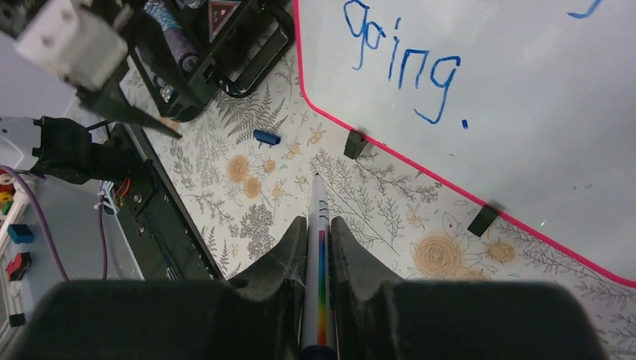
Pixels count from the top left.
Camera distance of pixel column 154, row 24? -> about 27.4 centimetres
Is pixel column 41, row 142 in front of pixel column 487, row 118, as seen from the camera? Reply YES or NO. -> NO
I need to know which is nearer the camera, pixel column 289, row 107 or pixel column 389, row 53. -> pixel column 389, row 53
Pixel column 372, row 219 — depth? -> about 35.5 centimetres
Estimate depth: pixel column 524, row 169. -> about 23.5 centimetres
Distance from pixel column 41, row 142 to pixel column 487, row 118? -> about 56.6 centimetres
